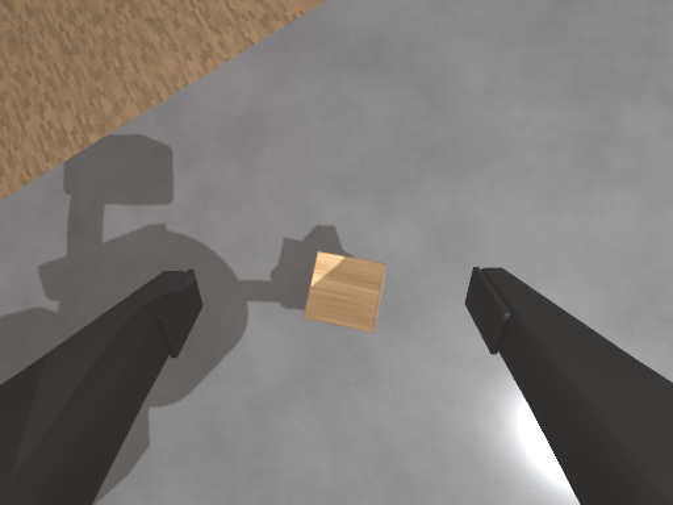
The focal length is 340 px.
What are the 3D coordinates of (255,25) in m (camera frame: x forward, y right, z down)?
(1.006, -0.237, -0.664)

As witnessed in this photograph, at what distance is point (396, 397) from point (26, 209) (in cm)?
27.9

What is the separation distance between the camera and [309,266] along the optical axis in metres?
0.21

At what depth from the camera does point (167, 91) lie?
3.281 ft

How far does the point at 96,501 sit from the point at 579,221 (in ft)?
1.03

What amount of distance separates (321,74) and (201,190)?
112mm

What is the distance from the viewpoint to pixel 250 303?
0.681 feet

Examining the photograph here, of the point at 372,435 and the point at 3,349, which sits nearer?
the point at 372,435

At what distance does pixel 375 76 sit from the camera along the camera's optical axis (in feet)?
0.75

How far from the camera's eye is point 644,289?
18.1 centimetres

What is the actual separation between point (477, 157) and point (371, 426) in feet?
0.55

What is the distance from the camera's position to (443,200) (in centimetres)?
20.5

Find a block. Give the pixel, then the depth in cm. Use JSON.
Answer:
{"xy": [345, 291], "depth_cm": 15.7}

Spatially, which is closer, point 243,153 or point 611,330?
point 611,330

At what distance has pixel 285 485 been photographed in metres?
0.18

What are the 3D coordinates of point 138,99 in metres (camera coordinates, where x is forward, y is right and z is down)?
(1.008, -0.580, -0.449)

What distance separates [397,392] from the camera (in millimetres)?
186

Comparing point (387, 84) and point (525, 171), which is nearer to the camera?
point (525, 171)
